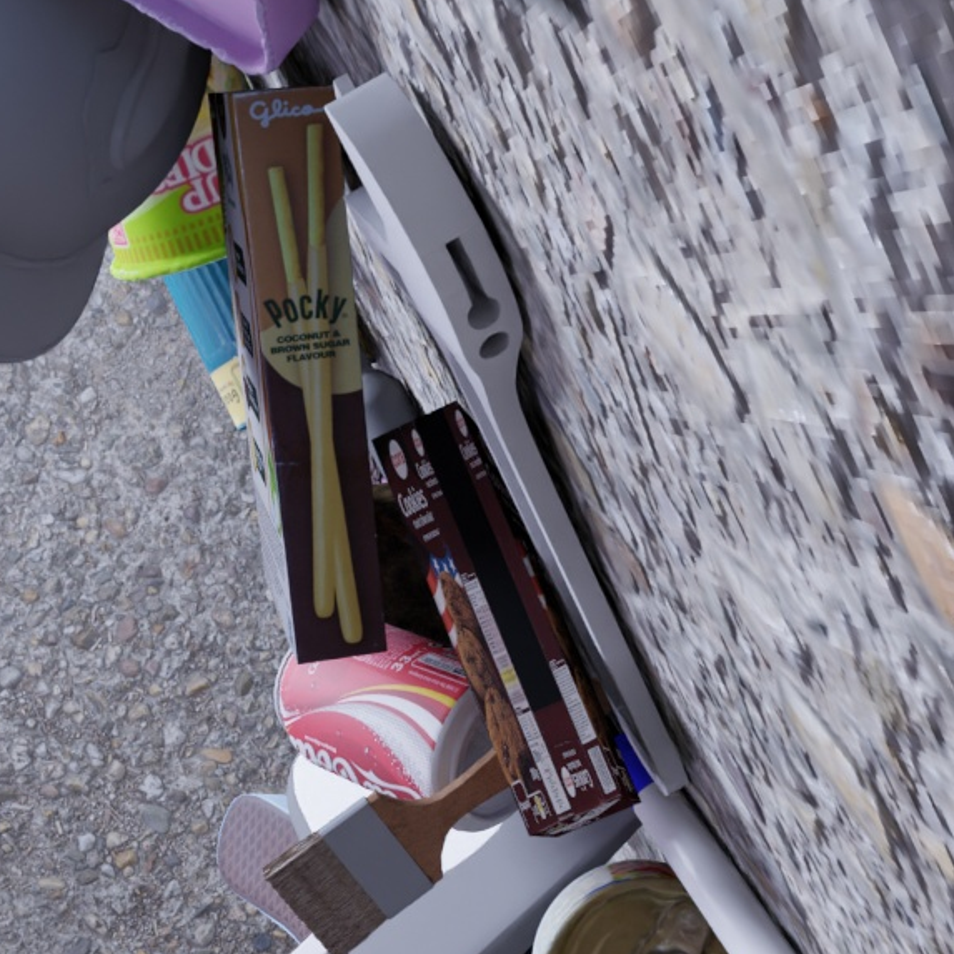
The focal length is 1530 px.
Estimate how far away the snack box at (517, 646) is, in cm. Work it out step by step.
Edges: (420, 415), (586, 825)
Physical span across the view: about 14.9 cm
Span in the image = sqrt((586 - 420)^2 + (825 - 415)^2) = 442 px
Depth = focal length * physical span / span in the image = 1530 * 14.9 / 442 = 51.6 cm
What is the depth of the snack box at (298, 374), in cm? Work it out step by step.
Edges: (272, 89), (338, 659)
Physical span across the view: about 20.3 cm
Span in the image = sqrt((338 - 272)^2 + (659 - 89)^2) = 574 px
Depth = focal length * physical span / span in the image = 1530 * 20.3 / 574 = 54.1 cm
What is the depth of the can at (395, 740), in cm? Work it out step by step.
Edges: (386, 625), (466, 831)
Physical span across the view: about 8.7 cm
Span in the image = sqrt((466 - 386)^2 + (831 - 625)^2) = 221 px
Depth = focal length * physical span / span in the image = 1530 * 8.7 / 221 = 60.2 cm
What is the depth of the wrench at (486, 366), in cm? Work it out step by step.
Edges: (327, 102), (686, 775)
Physical span across the view: about 22.4 cm
Span in the image = sqrt((686 - 327)^2 + (775 - 102)^2) = 763 px
Depth = focal length * physical span / span in the image = 1530 * 22.4 / 763 = 44.9 cm
